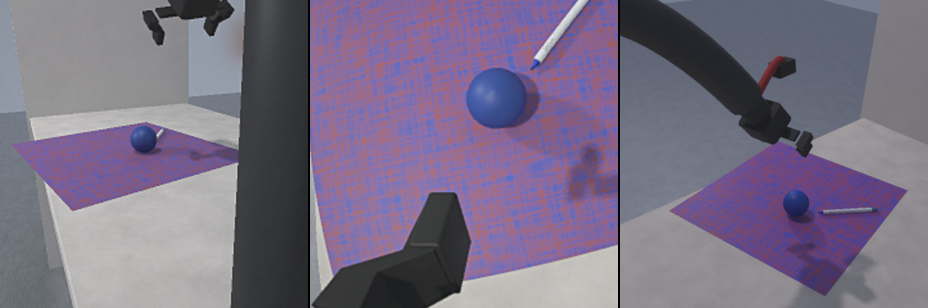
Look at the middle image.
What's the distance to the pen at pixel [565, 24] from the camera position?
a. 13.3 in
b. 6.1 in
a
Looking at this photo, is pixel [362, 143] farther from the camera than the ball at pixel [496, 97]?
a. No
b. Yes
b
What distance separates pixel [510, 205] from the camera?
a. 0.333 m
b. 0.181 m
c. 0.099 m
a
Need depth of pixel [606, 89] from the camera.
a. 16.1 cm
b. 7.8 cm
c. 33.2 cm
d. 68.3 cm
c
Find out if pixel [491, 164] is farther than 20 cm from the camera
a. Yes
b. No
a
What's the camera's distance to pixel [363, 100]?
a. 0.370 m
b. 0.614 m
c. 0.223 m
a
